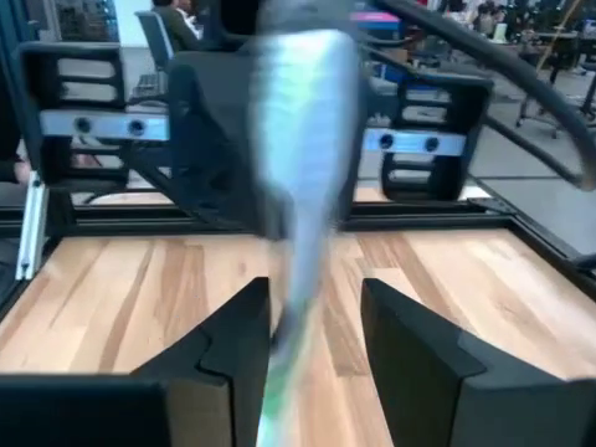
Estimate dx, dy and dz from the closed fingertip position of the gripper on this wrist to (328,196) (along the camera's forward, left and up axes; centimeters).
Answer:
(-1.5, -0.2, 2.5)

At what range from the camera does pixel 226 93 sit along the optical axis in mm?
135

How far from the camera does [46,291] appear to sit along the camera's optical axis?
485mm

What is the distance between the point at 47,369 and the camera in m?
0.383

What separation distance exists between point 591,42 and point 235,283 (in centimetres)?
527.1

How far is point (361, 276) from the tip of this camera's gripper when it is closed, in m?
0.459

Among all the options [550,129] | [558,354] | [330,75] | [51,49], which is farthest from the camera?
[550,129]

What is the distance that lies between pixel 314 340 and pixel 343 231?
250 mm

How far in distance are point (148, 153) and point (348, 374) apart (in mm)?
321

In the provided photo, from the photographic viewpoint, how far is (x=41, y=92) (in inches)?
5.79

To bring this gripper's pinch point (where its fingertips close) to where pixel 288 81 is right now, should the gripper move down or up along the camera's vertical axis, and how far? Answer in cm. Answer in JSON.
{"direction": "up", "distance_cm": 5.1}

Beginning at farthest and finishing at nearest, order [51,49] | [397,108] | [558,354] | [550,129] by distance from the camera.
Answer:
[550,129]
[558,354]
[397,108]
[51,49]

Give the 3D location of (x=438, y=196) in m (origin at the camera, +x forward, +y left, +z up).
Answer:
(0.189, -0.064, 0.012)

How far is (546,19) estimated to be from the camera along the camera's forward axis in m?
4.467

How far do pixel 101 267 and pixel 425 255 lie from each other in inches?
18.34

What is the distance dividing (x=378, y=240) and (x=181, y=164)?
0.529 meters

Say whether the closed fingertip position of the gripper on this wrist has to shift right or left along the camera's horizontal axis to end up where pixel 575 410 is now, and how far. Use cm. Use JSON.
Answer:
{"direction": "right", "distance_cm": 2.2}

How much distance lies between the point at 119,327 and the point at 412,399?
1.429ft

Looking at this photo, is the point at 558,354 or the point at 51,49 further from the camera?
the point at 558,354

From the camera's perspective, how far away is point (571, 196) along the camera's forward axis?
10.181 ft

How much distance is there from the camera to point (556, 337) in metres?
0.474

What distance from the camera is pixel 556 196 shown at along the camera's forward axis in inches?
121.84

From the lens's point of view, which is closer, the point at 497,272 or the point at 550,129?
the point at 497,272

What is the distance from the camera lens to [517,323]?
1.604 ft

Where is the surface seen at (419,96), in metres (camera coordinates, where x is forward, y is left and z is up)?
(0.171, -0.050, 0.053)

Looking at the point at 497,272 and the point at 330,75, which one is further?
the point at 497,272

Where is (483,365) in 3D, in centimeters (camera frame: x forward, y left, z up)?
(6.3, -2.8, -2.2)
